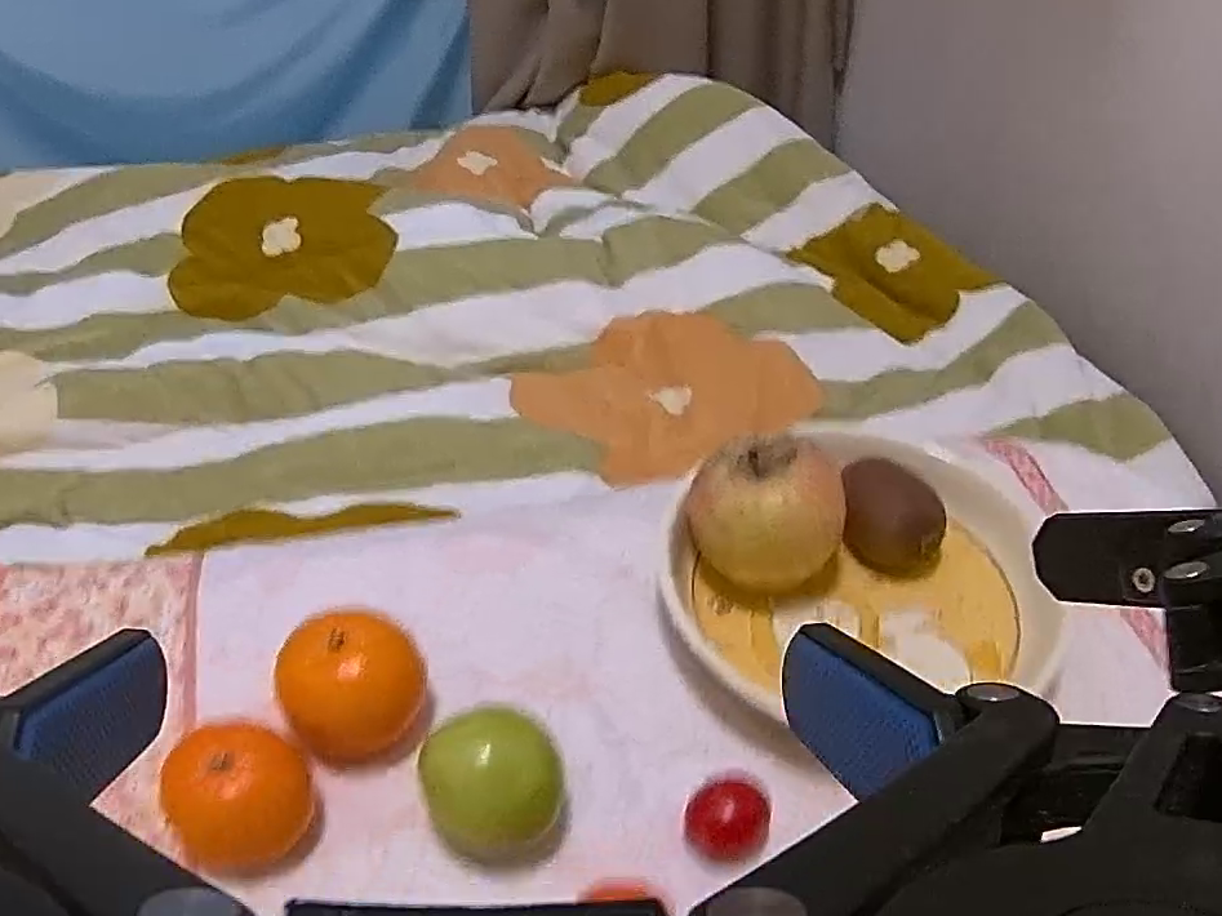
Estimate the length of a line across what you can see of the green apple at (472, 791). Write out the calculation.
True span ~ 5.1 cm
Edges: (421, 801), (566, 774)
Span in the image = sqrt((566 - 421)**2 + (801 - 774)**2) = 147 px
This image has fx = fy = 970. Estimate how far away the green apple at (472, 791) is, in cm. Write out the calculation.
Distance = focal length * true span / span in the image = 970 * 5.1 / 147 = 33.7 cm
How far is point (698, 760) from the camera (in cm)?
36.1
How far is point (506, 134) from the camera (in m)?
1.315
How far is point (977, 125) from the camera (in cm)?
117.7
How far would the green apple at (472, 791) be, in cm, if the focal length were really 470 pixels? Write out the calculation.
Distance = focal length * true span / span in the image = 470 * 5.1 / 147 = 16.3 cm
